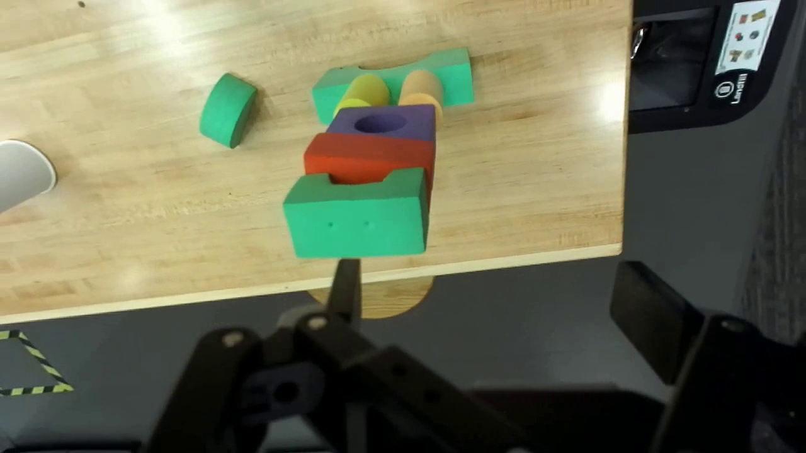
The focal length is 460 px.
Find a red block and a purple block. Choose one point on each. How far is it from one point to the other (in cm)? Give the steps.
Red block: pixel (359, 158), depth ≈ 27.1 cm
Purple block: pixel (404, 121), depth ≈ 33.9 cm
Difference across the image ≈ 4.5 cm
Depth difference = 33.9 - 27.1 = 6.8 cm
Total distance = √(difference across the image² + depth difference²) = √(4.5² + 6.8²) = 8.2 cm
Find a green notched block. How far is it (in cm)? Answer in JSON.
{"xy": [359, 221], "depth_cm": 24.9}
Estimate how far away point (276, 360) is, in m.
0.109
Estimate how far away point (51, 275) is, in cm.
70.6
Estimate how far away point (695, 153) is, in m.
1.421
